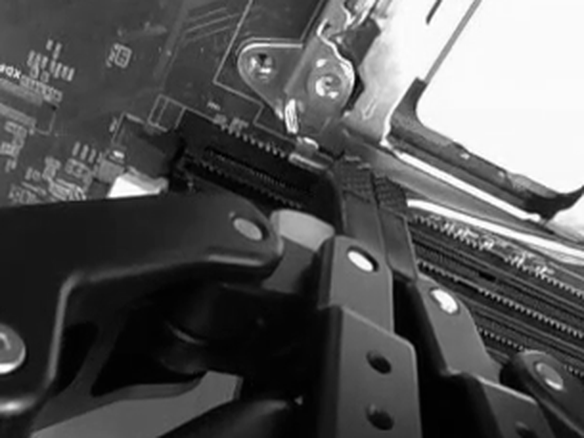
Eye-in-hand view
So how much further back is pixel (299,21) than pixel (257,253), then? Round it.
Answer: Something like 4 centimeters.
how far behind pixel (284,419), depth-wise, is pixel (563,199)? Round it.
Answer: It's 7 centimeters deeper.
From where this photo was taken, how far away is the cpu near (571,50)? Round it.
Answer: 14 centimeters, roughly.
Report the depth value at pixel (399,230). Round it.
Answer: Depth: 14 centimeters.
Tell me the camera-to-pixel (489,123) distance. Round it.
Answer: Close to 14 centimeters.
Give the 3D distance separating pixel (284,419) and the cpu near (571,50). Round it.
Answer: Estimated: 9 centimeters.
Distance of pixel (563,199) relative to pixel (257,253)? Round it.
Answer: It comes to 8 centimeters.
